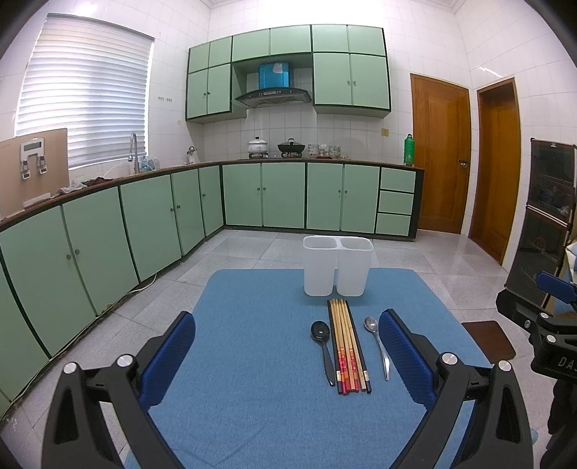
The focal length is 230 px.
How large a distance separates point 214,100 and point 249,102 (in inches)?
16.03

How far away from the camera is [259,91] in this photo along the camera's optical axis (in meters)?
2.053

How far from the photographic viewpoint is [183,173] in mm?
1707

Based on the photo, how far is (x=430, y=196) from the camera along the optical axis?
2.463 meters

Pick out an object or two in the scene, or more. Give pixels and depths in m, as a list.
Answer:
- blue tabletop [250,402]: 0.248 m

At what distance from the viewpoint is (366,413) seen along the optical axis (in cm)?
22.3

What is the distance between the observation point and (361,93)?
187.7 cm

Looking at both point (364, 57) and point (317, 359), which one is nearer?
point (317, 359)

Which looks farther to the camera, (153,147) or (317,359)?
(153,147)

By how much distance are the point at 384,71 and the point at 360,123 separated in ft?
2.452

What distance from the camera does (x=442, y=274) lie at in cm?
152.6

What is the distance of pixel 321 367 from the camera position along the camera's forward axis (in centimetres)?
31.0

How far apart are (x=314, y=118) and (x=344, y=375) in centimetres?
271.8

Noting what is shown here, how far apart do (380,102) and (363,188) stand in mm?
923

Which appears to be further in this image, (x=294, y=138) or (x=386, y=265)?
(x=294, y=138)

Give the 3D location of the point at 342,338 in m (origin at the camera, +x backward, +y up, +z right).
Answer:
(-0.367, -0.183, 0.097)

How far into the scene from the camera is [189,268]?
1.676 metres

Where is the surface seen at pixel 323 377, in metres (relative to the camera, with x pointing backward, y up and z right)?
(-0.292, -0.215, 0.053)
